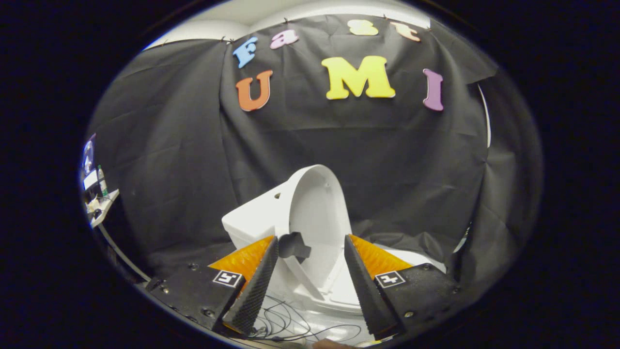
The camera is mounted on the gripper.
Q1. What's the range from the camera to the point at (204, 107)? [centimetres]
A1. 88.4 centimetres

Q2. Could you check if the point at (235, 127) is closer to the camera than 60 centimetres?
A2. no

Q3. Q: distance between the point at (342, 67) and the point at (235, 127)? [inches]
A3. 36.0 inches

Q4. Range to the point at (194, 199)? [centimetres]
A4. 105.4 centimetres

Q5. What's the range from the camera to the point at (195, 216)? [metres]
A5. 1.074 metres

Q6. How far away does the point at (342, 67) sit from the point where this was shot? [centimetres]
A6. 69.5 centimetres

